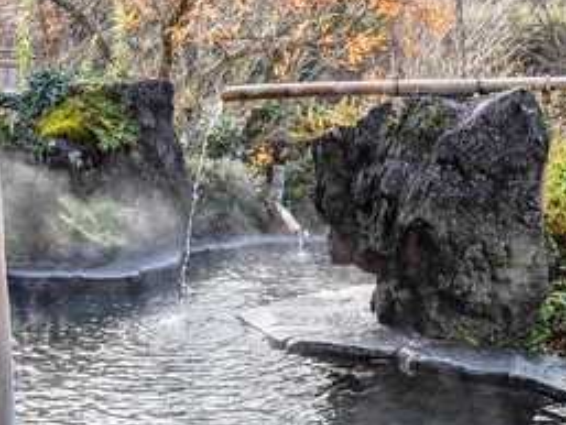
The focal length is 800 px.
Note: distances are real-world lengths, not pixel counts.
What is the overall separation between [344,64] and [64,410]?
10930 millimetres

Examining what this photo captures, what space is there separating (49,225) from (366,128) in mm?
4299

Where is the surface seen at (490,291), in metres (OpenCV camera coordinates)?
(1.51, 0.58, 5.79)

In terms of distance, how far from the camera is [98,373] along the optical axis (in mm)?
5346

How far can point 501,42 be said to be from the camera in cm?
1607

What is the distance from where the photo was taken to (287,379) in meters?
5.29

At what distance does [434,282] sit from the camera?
596 centimetres

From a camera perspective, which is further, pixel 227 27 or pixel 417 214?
pixel 227 27

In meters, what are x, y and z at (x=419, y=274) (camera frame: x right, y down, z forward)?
(1.04, 0.47, 6.04)

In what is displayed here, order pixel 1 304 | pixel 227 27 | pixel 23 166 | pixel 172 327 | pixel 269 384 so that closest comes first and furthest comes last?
pixel 1 304, pixel 269 384, pixel 172 327, pixel 23 166, pixel 227 27

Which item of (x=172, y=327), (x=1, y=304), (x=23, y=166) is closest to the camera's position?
(x=1, y=304)

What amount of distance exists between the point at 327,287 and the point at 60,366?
3442mm

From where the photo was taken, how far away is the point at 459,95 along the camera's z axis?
6.50 meters

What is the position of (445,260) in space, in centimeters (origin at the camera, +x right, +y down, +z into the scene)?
(120, 36, 586)

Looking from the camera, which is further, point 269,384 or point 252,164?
point 252,164

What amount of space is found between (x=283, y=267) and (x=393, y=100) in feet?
11.2

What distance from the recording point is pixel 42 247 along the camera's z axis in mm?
9077

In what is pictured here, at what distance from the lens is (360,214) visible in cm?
661

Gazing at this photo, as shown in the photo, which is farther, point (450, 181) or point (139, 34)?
point (139, 34)

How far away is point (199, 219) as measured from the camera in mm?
11117

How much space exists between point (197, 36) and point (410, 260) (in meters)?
7.03

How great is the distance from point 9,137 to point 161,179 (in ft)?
6.16

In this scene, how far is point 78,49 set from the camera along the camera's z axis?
545 inches
